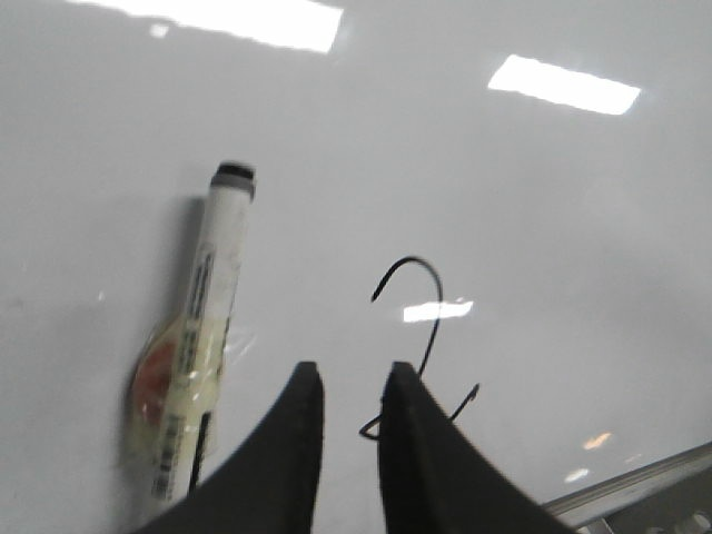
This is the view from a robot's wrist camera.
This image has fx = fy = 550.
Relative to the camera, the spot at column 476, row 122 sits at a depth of 11.1 inches.
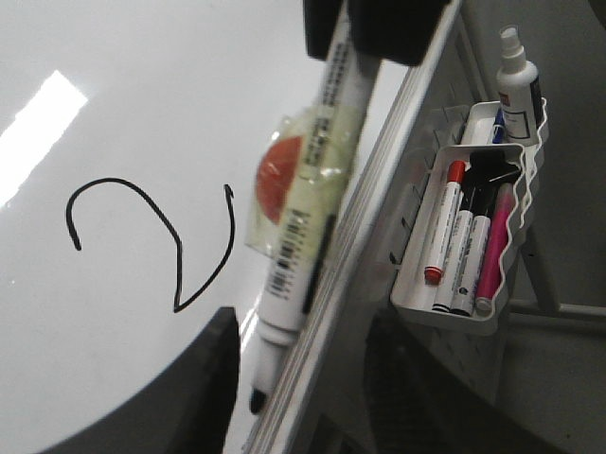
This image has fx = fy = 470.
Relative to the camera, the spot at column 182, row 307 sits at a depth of 9.3 inches.
